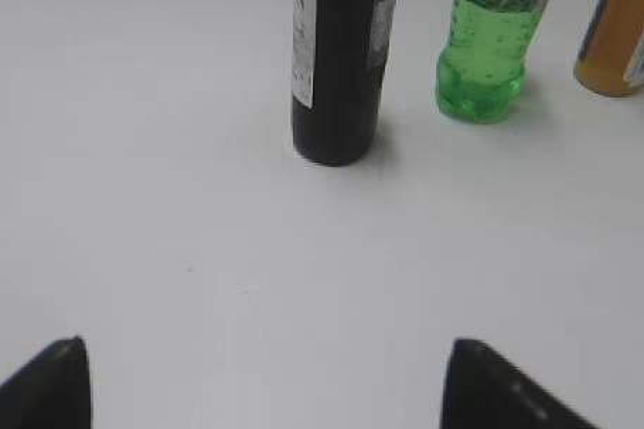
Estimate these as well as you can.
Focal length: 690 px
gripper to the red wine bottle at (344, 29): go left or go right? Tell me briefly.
My answer: right.

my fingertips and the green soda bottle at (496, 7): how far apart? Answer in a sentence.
Distance is 15.1 inches.

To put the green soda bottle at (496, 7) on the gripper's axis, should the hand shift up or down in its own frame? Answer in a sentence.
The gripper should go up.

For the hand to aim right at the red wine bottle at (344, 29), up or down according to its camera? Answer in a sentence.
The gripper should go up.

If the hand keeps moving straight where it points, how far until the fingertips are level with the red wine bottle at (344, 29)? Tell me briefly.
About 11.8 inches, forward only.

